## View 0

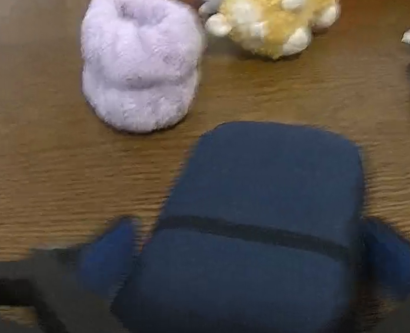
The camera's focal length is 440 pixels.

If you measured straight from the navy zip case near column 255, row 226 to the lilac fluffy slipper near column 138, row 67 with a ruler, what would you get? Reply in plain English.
A string stretched from the navy zip case near column 255, row 226 to the lilac fluffy slipper near column 138, row 67 would measure 9.9 centimetres.
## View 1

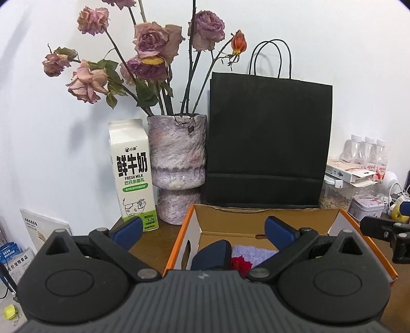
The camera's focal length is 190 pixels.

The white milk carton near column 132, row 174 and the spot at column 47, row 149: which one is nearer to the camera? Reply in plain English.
In the depth comparison of the white milk carton near column 132, row 174 and the spot at column 47, row 149, the closer one is the white milk carton near column 132, row 174.
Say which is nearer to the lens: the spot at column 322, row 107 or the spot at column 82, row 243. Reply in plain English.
For the spot at column 322, row 107 versus the spot at column 82, row 243, closer to the camera is the spot at column 82, row 243.
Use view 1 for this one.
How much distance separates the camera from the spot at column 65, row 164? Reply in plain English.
From where the picture was taken, the spot at column 65, row 164 is about 53.2 centimetres away.
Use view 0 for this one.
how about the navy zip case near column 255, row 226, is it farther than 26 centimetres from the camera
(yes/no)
no
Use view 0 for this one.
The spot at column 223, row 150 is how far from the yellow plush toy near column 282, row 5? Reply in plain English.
Going straight from the yellow plush toy near column 282, row 5 to the spot at column 223, row 150 covers 13.1 centimetres.
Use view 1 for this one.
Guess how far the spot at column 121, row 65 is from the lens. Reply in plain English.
Along the camera's viewing axis, the spot at column 121, row 65 is 33.1 centimetres out.
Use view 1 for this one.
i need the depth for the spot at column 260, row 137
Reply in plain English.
The camera is separated from the spot at column 260, row 137 by 35.3 centimetres.
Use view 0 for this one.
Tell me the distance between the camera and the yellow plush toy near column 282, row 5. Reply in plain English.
The yellow plush toy near column 282, row 5 lies at roughly 25.0 centimetres from the camera.
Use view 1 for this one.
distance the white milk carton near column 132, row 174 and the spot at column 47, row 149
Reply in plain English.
Measured point to point, the white milk carton near column 132, row 174 and the spot at column 47, row 149 are 48.0 centimetres apart.
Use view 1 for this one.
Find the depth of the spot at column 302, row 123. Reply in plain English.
The distance between the lens and the spot at column 302, row 123 is 33.0 centimetres.
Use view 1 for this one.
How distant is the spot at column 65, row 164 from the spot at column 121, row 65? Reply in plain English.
The distance of the spot at column 121, row 65 from the spot at column 65, row 164 is about 41.2 centimetres.
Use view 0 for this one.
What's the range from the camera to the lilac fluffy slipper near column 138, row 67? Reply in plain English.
The depth of the lilac fluffy slipper near column 138, row 67 is 19.5 centimetres.
